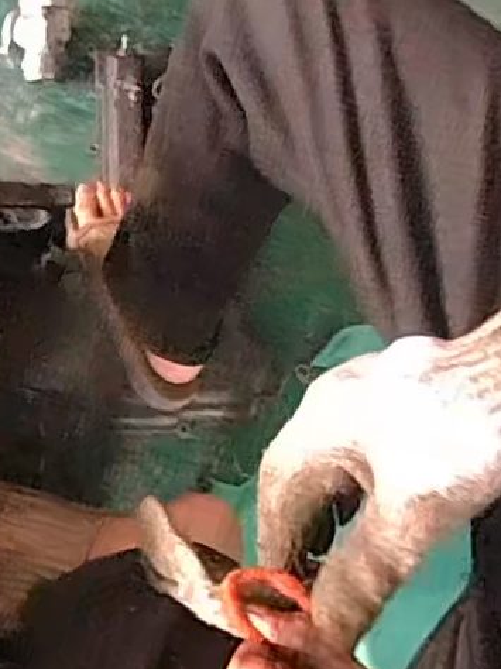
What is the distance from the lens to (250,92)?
529 mm

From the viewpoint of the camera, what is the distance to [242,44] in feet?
1.692

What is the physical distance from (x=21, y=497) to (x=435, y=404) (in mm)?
382

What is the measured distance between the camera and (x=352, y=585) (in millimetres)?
350

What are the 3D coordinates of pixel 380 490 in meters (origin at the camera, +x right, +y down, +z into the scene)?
(0.050, 0.060, 0.350)

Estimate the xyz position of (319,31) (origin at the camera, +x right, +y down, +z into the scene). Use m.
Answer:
(0.042, -0.182, 0.474)

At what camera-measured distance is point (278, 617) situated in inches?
14.11

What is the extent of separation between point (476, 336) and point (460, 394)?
0.107ft

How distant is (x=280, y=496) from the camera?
378mm

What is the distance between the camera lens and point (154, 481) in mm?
991

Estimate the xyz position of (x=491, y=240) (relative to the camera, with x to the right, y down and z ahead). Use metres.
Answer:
(0.135, -0.056, 0.482)

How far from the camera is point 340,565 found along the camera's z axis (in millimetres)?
351

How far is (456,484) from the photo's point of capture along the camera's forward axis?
0.345 m

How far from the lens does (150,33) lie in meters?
1.066
